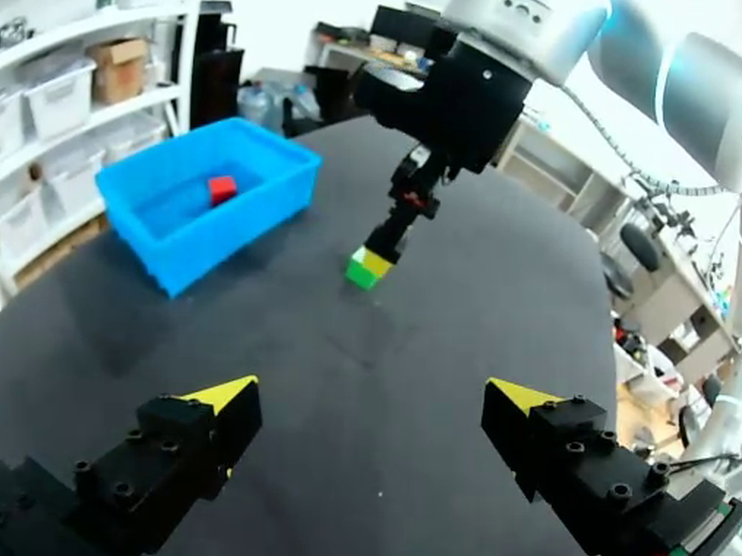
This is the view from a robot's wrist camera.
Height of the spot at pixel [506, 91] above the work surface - 23.1 centimeters
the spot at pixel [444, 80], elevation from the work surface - 22.0 centimeters
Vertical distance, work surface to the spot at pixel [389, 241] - 10.5 centimeters
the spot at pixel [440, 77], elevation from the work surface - 22.1 centimeters
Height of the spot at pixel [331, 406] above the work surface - 0.0 centimeters
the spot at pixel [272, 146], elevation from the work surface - 5.9 centimeters
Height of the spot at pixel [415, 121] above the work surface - 18.7 centimeters
